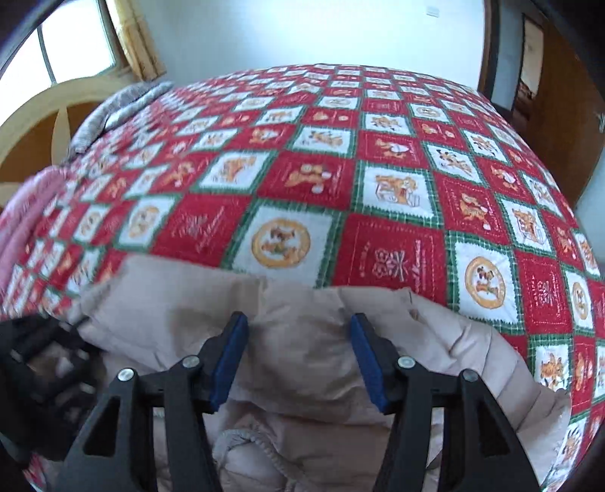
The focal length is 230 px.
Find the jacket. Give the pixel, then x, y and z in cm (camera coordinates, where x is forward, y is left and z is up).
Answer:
[303, 315], at (11.4, -0.4, -2.8)

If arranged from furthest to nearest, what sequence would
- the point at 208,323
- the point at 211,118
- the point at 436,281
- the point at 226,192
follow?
the point at 211,118
the point at 226,192
the point at 436,281
the point at 208,323

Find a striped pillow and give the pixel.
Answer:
(119, 103)

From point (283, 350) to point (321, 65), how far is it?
100.6cm

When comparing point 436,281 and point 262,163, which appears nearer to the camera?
point 436,281

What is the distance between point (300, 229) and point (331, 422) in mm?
159

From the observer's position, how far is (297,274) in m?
0.19

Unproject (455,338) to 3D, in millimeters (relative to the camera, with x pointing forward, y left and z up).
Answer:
(115, -102, -51)

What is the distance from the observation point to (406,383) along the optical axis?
0.06 metres

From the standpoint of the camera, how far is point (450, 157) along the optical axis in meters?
0.26

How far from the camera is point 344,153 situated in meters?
0.27

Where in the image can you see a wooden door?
[548, 94]

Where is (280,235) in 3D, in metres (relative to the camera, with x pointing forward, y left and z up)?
(0.208, 0.013, 0.020)

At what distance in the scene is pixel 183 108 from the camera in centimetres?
53.7

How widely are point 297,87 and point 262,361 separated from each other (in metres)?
0.62

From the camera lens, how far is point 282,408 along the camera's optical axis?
0.340 feet

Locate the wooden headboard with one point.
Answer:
[56, 109]

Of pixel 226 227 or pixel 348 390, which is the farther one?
pixel 226 227

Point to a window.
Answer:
(68, 41)

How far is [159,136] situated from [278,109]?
30.2 centimetres

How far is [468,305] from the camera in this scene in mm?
149

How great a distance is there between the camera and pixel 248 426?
10.7 centimetres

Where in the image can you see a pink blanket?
(22, 211)
